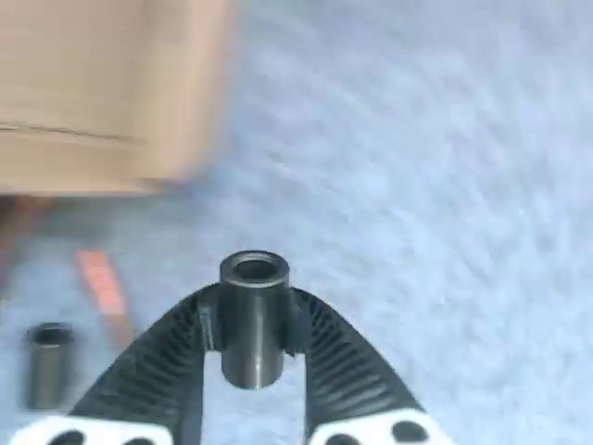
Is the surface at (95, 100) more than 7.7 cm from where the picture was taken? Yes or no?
Yes.
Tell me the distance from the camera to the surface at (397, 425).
About 7.6 cm.
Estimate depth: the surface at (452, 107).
About 16.0 cm.
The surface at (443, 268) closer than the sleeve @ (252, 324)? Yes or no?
No.
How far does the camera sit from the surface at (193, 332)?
About 10.2 cm.
